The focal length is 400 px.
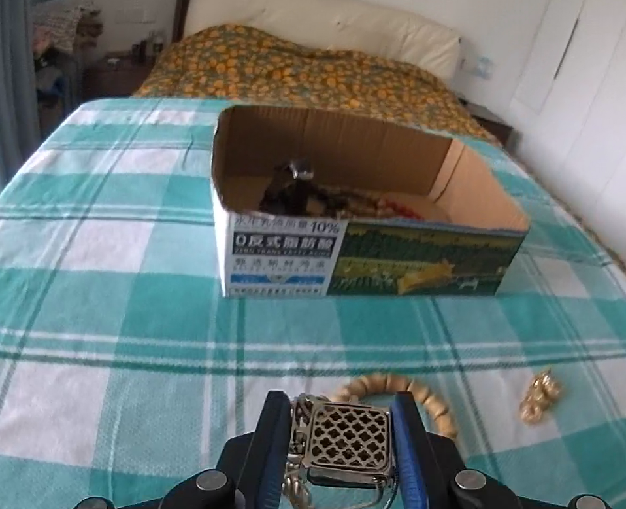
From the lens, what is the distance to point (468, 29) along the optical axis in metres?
2.30

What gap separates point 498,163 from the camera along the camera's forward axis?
0.76 metres

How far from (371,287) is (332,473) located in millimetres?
255

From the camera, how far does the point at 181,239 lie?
1.210 feet

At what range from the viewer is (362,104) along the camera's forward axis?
1850mm

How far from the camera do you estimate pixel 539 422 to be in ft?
0.89

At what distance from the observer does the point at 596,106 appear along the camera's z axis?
1.88 metres

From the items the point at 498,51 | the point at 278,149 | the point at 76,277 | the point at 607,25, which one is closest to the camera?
the point at 76,277

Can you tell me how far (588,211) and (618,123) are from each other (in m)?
0.58

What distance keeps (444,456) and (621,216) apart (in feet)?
7.74

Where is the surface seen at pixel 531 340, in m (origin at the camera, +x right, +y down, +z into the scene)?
(0.214, 0.080, 0.348)

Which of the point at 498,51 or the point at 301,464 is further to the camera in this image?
the point at 498,51

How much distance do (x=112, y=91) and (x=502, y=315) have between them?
237.0 cm

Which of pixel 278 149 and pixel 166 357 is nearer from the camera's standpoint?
pixel 166 357

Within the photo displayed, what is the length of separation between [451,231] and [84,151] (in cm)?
47.4

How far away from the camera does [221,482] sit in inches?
2.70

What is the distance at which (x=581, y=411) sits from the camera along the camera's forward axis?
0.936ft

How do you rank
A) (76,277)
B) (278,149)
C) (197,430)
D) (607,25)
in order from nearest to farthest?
(197,430)
(76,277)
(278,149)
(607,25)

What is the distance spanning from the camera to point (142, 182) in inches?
17.13

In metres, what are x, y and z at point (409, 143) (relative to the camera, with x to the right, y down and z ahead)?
(0.117, -0.139, 0.479)

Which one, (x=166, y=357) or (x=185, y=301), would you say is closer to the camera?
(x=166, y=357)

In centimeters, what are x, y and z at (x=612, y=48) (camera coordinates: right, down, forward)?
(174.4, -131.7, 169.1)

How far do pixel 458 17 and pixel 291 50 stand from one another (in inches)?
47.19
